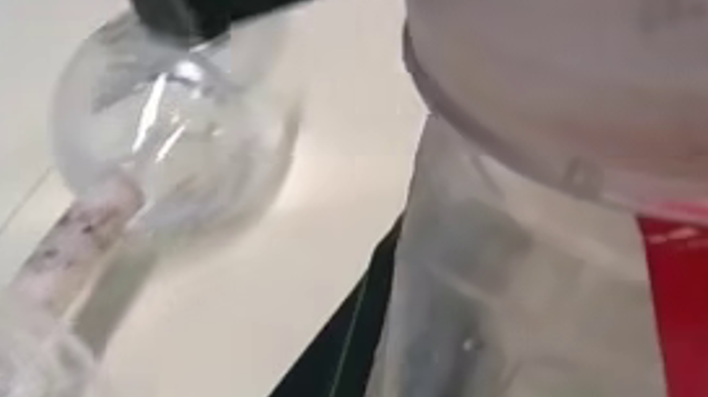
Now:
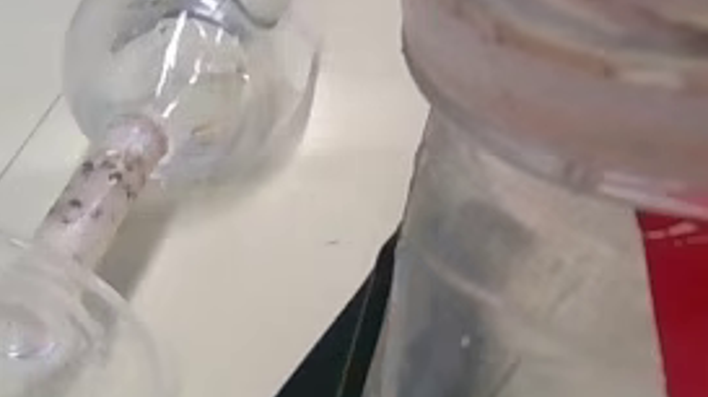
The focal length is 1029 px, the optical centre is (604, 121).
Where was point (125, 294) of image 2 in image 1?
[98, 339]
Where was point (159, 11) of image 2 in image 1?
[139, 74]
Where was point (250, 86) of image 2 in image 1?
[225, 144]
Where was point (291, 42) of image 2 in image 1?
[264, 102]
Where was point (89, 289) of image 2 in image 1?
[57, 335]
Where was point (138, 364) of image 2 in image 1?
out of view
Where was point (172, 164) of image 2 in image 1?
[152, 216]
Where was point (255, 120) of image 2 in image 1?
[230, 175]
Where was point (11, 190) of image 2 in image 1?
[5, 246]
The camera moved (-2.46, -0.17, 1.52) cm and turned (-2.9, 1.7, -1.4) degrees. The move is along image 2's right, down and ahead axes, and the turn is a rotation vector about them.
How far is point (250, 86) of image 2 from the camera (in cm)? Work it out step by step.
Same point in image 1: (225, 144)
Lens distortion: small
With the camera's turn undone = (225, 144) rotated by (2.9, -1.7, 1.4) degrees = (190, 82)
Shift in x = 190 − 250 = -60 px
Pixels from centre = 190 − 604 = -414 px
Depth = (focal length × move right − pixels from centre × move ahead) ÷ shift = (1029 × (-2.46) − (-414) × 1.52) ÷ (-60) = (-2531.34 − (-629.28)) ÷ (-60) = -1902.06 ÷ (-60) = 31.7 cm
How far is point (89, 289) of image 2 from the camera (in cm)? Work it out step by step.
Same point in image 1: (57, 335)
Lens distortion: small
With the camera's turn undone = (57, 335) rotated by (2.9, -1.7, 1.4) degrees = (18, 270)
Shift in x = 18 − 89 = -71 px
Pixels from centre = 18 − 604 = -586 px
Depth = (focal length × move right − pixels from centre × move ahead) ÷ shift = (1029 × (-2.46) − (-586) × 1.52) ÷ (-71) = (-2531.34 − (-890.72)) ÷ (-71) = -1640.62 ÷ (-71) = 23.1 cm
